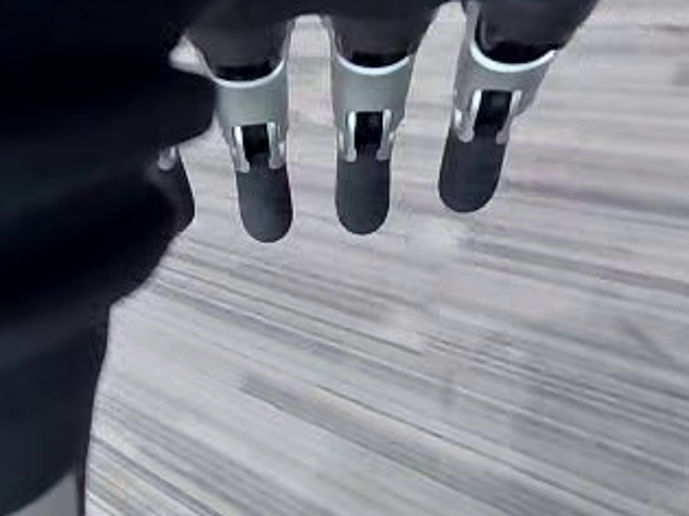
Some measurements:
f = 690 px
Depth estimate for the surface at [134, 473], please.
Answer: Approx. 760 mm.
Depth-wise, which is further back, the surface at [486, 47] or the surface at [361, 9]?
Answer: The surface at [486, 47].
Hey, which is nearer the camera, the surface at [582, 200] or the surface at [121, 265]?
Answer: The surface at [121, 265].
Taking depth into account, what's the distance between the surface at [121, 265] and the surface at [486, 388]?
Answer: Approx. 587 mm.
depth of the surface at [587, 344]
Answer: Approx. 601 mm.
